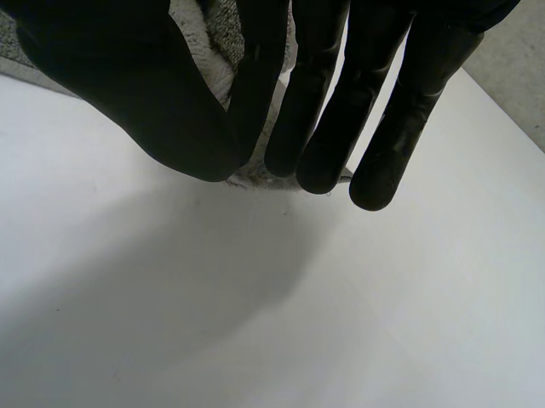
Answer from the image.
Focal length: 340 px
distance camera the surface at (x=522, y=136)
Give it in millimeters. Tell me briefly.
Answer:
About 550 millimetres.
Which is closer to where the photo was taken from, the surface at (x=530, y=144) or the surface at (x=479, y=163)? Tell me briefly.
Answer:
The surface at (x=479, y=163) is the nearer one.
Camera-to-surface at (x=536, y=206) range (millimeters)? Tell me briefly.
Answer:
477 millimetres.
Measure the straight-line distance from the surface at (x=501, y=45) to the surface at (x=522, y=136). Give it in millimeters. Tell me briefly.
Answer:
About 154 millimetres, straight-line.
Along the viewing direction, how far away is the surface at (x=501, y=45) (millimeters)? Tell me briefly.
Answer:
Depth: 545 millimetres.
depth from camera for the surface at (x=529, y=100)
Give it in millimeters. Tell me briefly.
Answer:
547 millimetres.
